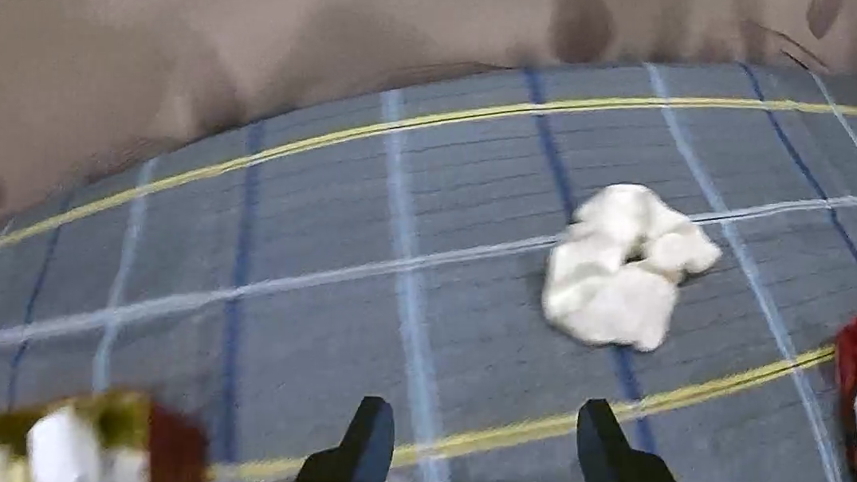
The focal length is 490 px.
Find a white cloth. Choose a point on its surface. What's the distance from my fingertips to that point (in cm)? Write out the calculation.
Where the fingertips would meet: pixel (482, 403), depth ≈ 13.1 cm
White cloth: pixel (613, 276), depth ≈ 24.9 cm
Forward = object depth - fingertip depth = 24.9 - 13.1 = 11.8 cm
Right of the fingertips ≈ 6.8 cm
Down from the fingertips ≈ -3.5 cm
Distance = sqrt(forward^2 + right^2 + down^2) = sqrt(11.8^2 + 6.8^2 + (-3.5)^2) = 14.1 cm
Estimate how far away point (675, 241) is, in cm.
25.9
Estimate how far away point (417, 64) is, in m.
0.335
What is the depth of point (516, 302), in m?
0.263
